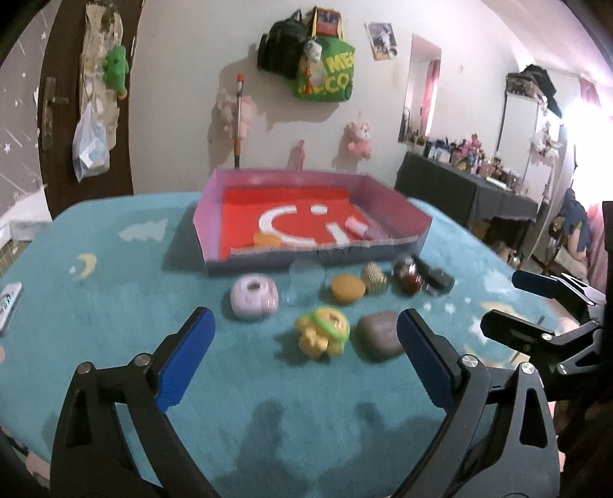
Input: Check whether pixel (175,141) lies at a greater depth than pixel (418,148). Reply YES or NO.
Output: NO
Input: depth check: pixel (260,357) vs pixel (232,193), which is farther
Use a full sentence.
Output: Ranking pixel (260,357) and pixel (232,193) by depth, the farther comes out as pixel (232,193).
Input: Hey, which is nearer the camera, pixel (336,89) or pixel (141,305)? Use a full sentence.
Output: Of pixel (336,89) and pixel (141,305), the one in front from the camera's view is pixel (141,305).
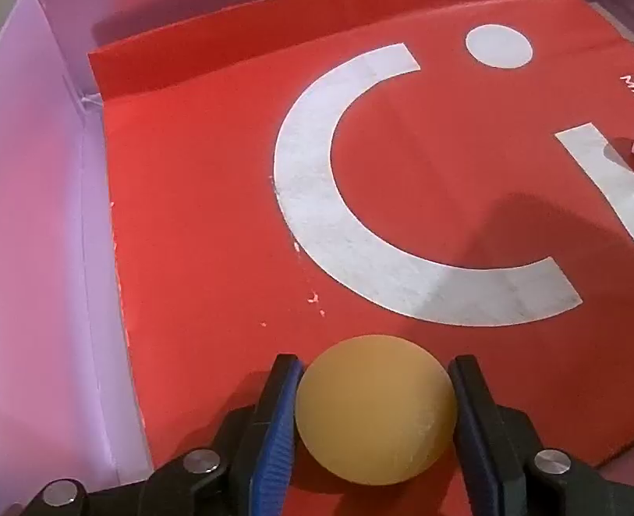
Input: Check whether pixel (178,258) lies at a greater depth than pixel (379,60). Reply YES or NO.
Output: NO
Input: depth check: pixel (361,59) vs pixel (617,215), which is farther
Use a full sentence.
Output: Ranking pixel (361,59) and pixel (617,215) by depth, the farther comes out as pixel (361,59).
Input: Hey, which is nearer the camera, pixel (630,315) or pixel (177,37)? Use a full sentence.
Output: Of pixel (630,315) and pixel (177,37), the one in front from the camera's view is pixel (630,315).
